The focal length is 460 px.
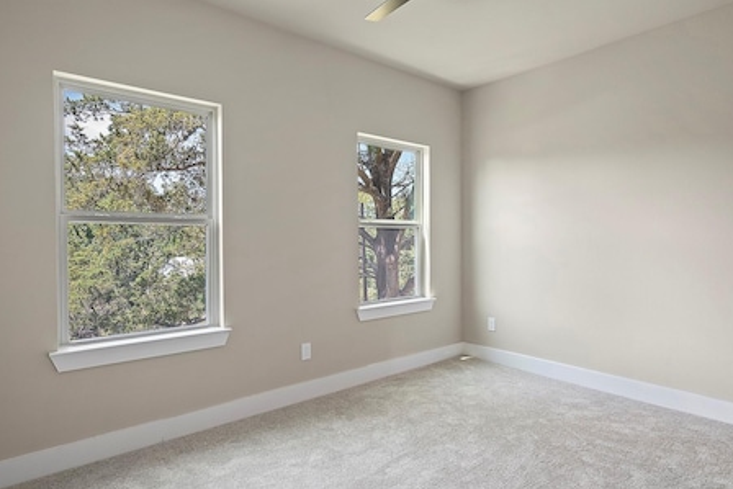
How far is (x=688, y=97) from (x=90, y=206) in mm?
3847

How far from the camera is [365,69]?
3.83 m

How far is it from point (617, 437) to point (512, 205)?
2122 mm

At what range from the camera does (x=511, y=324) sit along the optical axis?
4300 millimetres

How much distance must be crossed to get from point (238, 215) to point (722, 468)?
3.08 metres

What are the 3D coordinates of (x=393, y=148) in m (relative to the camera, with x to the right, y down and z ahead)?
(0.24, -0.88, 4.21)

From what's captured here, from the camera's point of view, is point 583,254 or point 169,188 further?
point 583,254

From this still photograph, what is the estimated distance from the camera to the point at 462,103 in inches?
183

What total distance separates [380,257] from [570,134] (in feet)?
6.19

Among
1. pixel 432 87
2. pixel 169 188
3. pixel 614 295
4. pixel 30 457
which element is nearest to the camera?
pixel 30 457

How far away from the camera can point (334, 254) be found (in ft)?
11.9

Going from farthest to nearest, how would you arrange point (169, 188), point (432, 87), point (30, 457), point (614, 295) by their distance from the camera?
point (432, 87) > point (614, 295) > point (169, 188) > point (30, 457)

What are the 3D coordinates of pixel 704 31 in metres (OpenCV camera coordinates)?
(2.24, -1.41, 3.08)

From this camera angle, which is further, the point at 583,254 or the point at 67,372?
the point at 583,254

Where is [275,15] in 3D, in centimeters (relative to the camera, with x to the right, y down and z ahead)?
(-60, -152, 307)

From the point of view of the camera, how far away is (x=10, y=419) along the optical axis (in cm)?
225

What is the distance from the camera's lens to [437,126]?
14.6ft

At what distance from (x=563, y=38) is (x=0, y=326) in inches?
154

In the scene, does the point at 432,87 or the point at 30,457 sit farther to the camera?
the point at 432,87

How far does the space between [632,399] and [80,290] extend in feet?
12.3

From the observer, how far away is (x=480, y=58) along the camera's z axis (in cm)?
378

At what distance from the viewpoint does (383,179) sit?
4.16 m

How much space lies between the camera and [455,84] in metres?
4.45
